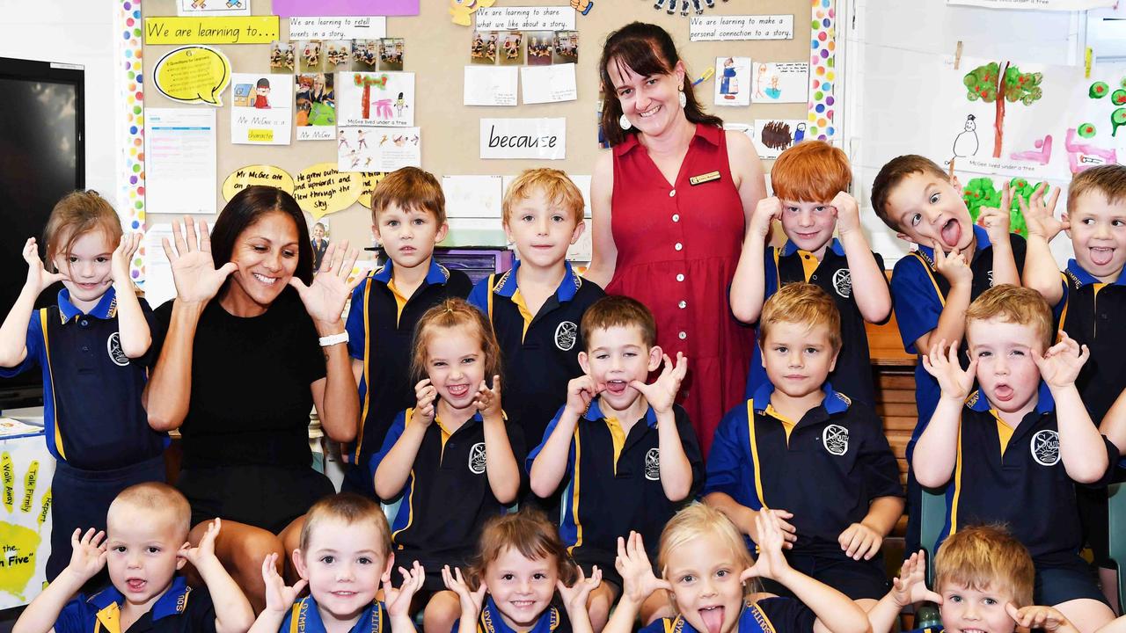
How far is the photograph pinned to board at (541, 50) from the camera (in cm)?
356.4
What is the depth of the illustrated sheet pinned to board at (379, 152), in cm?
364.3
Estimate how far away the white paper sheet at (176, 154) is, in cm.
369.9
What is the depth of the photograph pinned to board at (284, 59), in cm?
364.6
